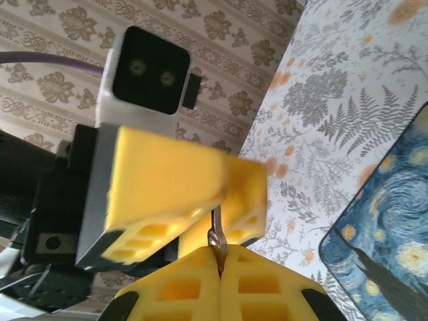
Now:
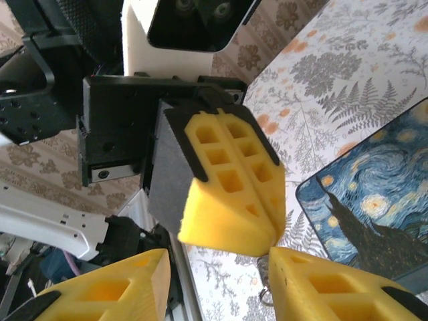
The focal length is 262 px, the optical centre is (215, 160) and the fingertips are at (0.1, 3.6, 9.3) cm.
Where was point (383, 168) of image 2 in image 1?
[408, 205]
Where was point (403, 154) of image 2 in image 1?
[425, 180]
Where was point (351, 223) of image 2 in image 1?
[394, 287]
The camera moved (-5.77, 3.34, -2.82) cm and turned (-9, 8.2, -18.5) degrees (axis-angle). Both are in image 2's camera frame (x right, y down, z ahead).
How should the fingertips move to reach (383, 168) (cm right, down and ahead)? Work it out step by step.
Match in image 1: (408, 205)
Lens distortion: small
Corrected for the turn = (408, 205) rotated by (9, -8.2, 18.5) degrees = (337, 209)
Parallax in x = 337 - 383 = -46 px
Pixels from centre = 337 - 215 = 122 px
Depth = (focal length * move right - pixels from centre * move ahead) / parallax = (262 * (-5.77) - 122 * (-2.82)) / (-46) = (-1511.74 - (-344.04)) / (-46) = -1167.7 / (-46) = 25.4 cm
Right of the camera ≈ 16.5 cm
Down from the camera ≈ 0.8 cm
From the fingertips = (right, down, depth) - fingertips = (16.5, 0.8, 25.4) - (0.1, 3.6, 9.3) = (16.4, -2.8, 16.1) cm
Between the fingers? no
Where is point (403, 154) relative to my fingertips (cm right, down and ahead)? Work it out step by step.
Match in image 1: (425, 180)
Lens distortion: small
Corrected for the turn = (425, 180) rotated by (9, -8.2, 18.5) degrees = (358, 193)
Parallax in x = 358 - 403 = -45 px
Pixels from centre = 358 - 215 = 143 px
Depth = (focal length * move right - pixels from centre * move ahead) / parallax = (262 * (-5.77) - 143 * (-2.82)) / (-45) = (-1511.74 - (-403.26)) / (-45) = -1108.48 / (-45) = 24.6 cm
Right of the camera ≈ 17.8 cm
Down from the camera ≈ -0.6 cm
From the fingertips = (right, down, depth) - fingertips = (17.8, -0.6, 24.6) - (0.1, 3.6, 9.3) = (17.7, -4.2, 15.3) cm
Between the fingers? no
